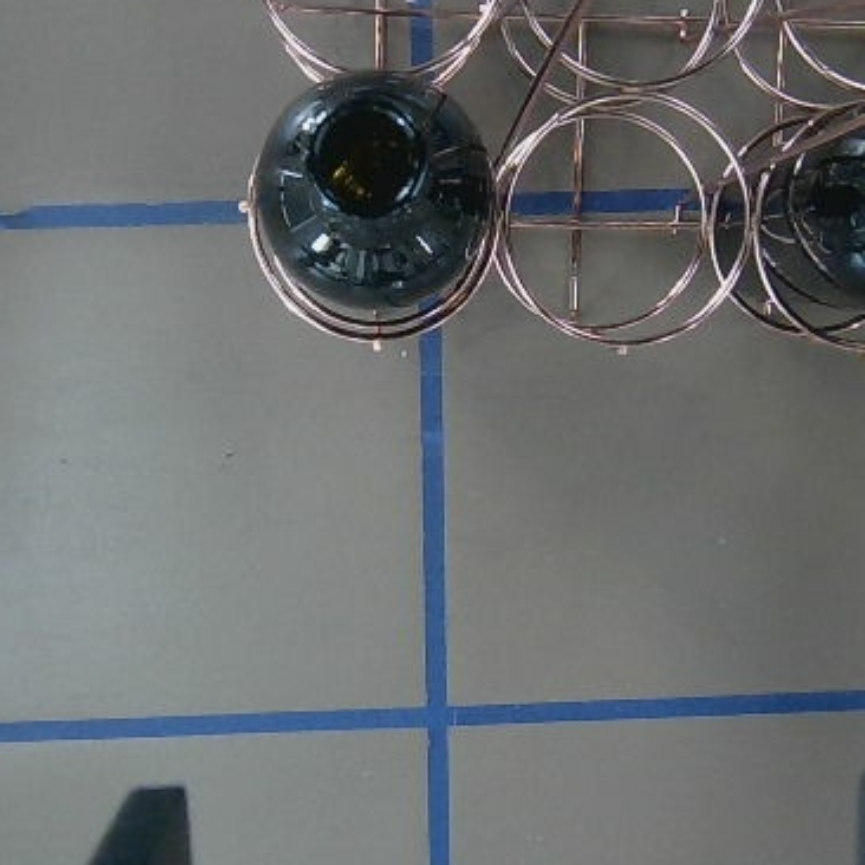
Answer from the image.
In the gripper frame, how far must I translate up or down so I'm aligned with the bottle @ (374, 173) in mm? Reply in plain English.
Shift 100 millimeters up to line up.

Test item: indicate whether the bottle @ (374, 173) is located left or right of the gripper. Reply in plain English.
I'd say left.

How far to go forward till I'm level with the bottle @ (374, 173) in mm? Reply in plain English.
The bottle @ (374, 173) is 81 millimeters ahead.

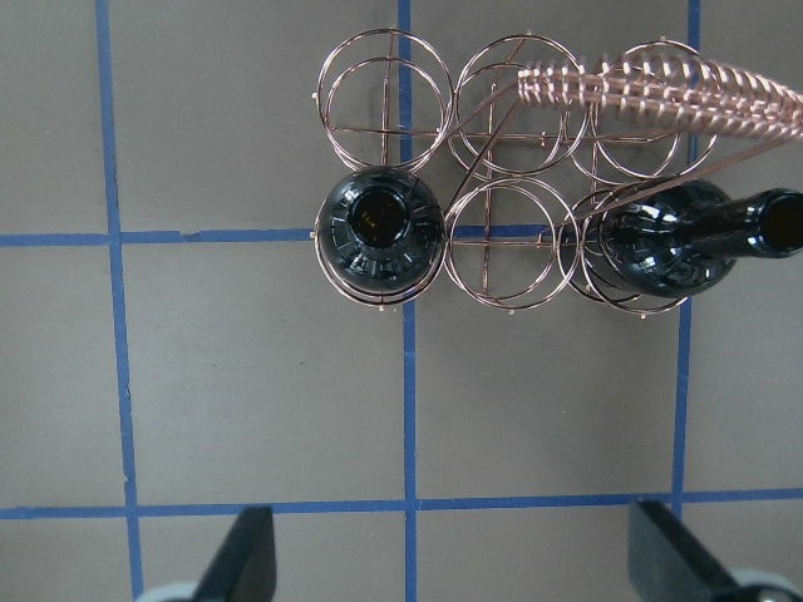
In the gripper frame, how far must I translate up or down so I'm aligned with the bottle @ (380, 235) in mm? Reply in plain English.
Shift 78 millimeters up to line up.

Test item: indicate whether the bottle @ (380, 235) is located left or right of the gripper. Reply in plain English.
I'd say left.

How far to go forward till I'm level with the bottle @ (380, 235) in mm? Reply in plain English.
The bottle @ (380, 235) is 82 millimeters ahead.

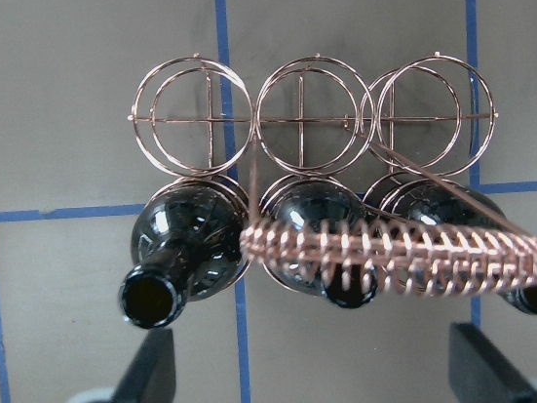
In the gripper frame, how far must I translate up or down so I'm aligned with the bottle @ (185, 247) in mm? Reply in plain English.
Shift 12 millimeters up to line up.

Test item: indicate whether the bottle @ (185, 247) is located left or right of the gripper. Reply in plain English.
I'd say left.

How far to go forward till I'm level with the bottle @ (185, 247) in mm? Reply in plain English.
The bottle @ (185, 247) is 71 millimeters ahead.

